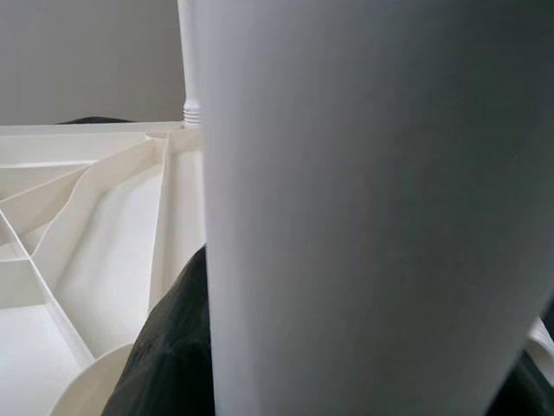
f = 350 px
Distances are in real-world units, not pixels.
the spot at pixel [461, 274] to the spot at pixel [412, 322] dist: 0.011 meters.
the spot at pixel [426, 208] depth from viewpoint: 0.054 meters.
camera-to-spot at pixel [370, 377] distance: 0.061 meters.
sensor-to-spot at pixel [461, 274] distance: 0.056 meters.
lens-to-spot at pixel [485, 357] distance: 0.063 meters.
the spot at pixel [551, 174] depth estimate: 0.053 meters.
